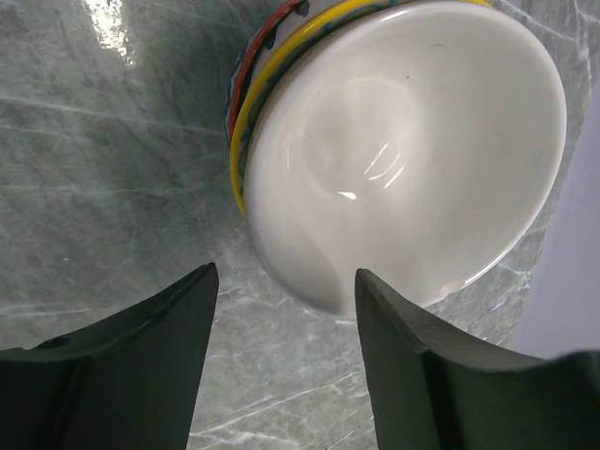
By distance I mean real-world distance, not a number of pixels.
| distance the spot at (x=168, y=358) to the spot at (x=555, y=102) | 0.144 metres |
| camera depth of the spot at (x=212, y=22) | 0.180 metres |
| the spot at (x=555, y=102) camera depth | 0.127 metres |
